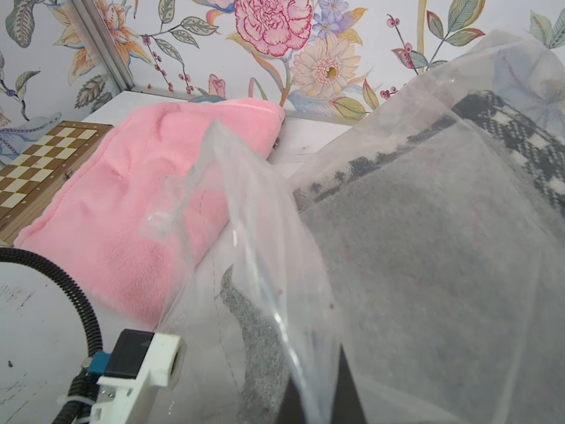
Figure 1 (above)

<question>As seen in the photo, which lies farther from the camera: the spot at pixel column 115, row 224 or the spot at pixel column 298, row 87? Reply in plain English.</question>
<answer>Of the spot at pixel column 115, row 224 and the spot at pixel column 298, row 87, the one farther from the camera is the spot at pixel column 298, row 87.</answer>
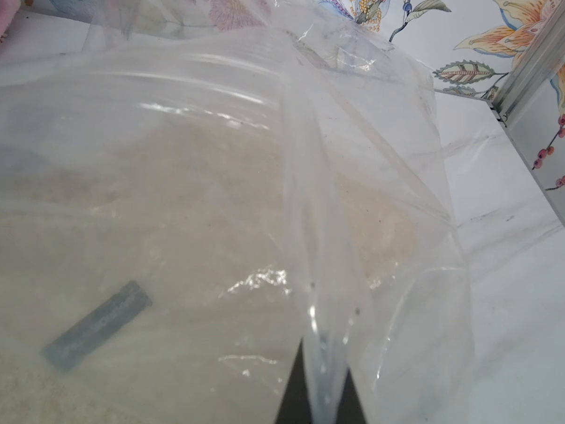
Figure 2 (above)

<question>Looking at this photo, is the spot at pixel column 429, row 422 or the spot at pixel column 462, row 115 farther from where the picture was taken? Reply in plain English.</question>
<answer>Ranking the spot at pixel column 429, row 422 and the spot at pixel column 462, row 115 by depth, the farther comes out as the spot at pixel column 462, row 115.</answer>
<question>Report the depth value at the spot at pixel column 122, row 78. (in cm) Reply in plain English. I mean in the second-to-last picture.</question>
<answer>The spot at pixel column 122, row 78 sits 79.4 cm from the camera.</answer>
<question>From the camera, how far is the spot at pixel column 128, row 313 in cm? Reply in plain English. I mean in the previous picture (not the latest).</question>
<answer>The camera is separated from the spot at pixel column 128, row 313 by 37.0 cm.</answer>
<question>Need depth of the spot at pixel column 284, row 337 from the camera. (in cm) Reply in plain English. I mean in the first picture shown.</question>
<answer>The range from the camera to the spot at pixel column 284, row 337 is 9.3 cm.</answer>
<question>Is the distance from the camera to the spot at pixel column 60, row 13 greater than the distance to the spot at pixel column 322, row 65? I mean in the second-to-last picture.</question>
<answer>Yes.</answer>
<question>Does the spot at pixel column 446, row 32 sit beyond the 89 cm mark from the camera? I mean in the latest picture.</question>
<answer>No.</answer>
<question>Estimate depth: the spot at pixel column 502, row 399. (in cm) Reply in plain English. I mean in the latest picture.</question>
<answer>The spot at pixel column 502, row 399 appears at a camera distance of 22.7 cm.</answer>
